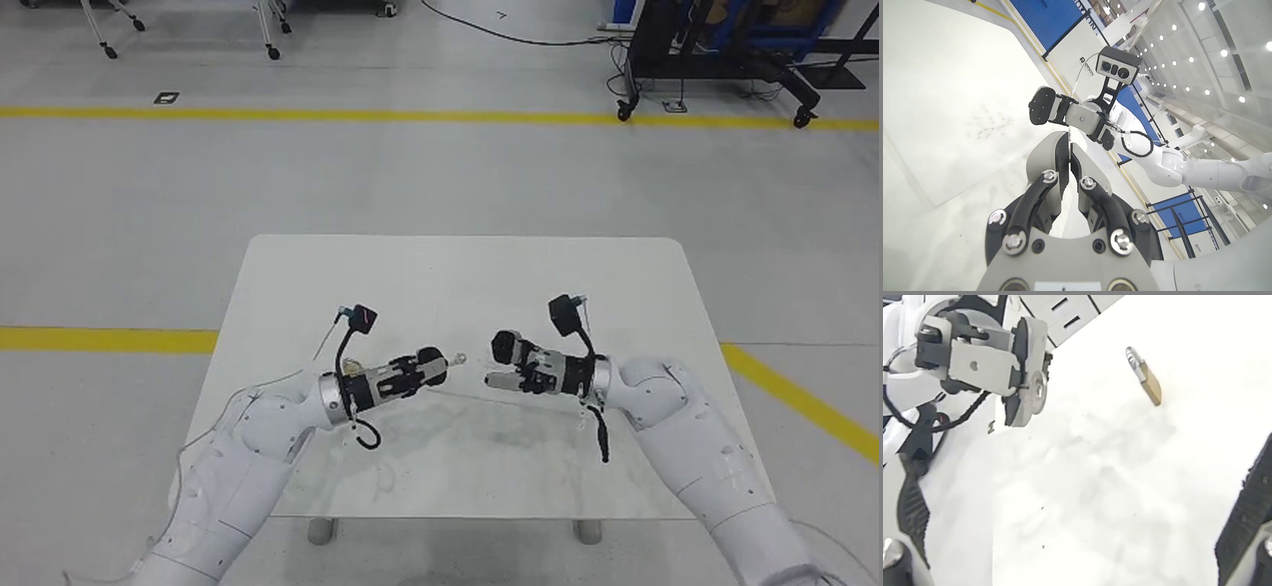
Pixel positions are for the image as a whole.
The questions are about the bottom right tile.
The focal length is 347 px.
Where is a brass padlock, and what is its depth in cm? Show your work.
Position in the image: (1147, 381)
Edge pixels: (1126, 347), (1161, 401)
Size in pixels = √((1161 − 1126)² + (401 − 347)²) = 64 px
Physical size ≈ 6.9 cm
Depth = focal length × physical size ÷ size in pixels = 347 × 6.9 ÷ 64 = 37.4 cm
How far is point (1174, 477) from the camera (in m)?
0.297
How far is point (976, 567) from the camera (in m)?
1.717
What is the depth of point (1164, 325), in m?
0.464
